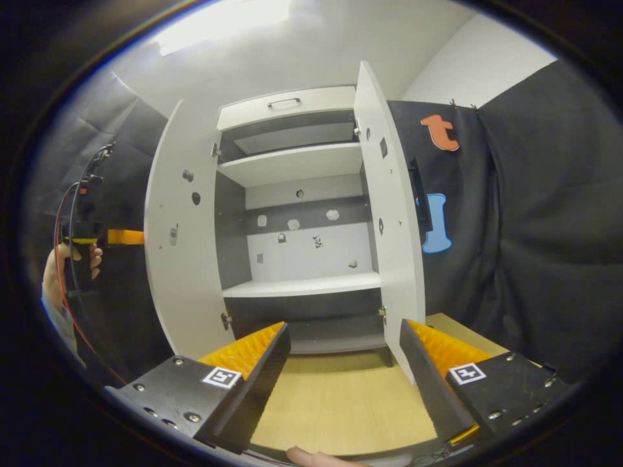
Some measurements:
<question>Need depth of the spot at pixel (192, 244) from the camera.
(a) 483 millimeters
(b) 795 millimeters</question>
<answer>(a)</answer>
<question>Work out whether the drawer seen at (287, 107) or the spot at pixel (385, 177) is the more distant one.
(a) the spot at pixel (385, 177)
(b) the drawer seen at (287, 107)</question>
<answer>(b)</answer>
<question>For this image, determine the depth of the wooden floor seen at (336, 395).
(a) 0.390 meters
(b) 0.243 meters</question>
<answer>(a)</answer>
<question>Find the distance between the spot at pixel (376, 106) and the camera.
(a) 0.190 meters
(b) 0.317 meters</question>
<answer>(b)</answer>
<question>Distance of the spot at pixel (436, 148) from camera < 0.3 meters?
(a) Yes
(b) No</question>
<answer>(b)</answer>
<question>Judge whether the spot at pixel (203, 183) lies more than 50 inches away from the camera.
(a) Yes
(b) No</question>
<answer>(b)</answer>
